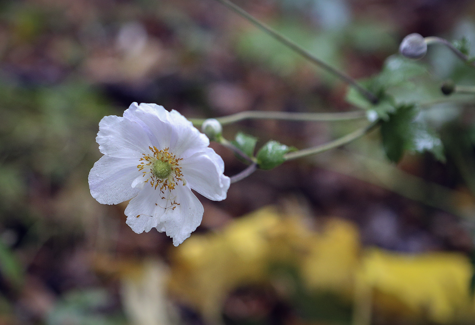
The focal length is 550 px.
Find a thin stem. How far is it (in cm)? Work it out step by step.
Location: (285, 116)
Edges: (189, 119), (364, 115)
Size in pixels = √((364 - 189)² + (119 - 115)²) = 175 px
Real size ≈ 8.9 cm
Distance from the camera = focal length × real size / size in pixels = 550 × 8.9 / 175 = 28.0 cm
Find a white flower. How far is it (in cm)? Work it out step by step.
Location: (157, 169)
Edges: (103, 118), (201, 213)
Size in pixels = √((201 - 103)² + (213 - 118)²) = 136 px
Real size ≈ 5.6 cm
Distance from the camera = focal length × real size / size in pixels = 550 × 5.6 / 136 = 22.6 cm
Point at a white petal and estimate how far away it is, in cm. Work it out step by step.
Location: (169, 129)
Edges: (130, 106), (203, 149)
Size in pixels = √((203 - 130)² + (149 - 106)²) = 85 px
Real size ≈ 3.3 cm
Distance from the camera = focal length × real size / size in pixels = 550 × 3.3 / 85 = 21.4 cm
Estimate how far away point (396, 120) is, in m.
0.253
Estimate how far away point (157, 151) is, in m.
0.237
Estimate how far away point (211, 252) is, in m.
0.324
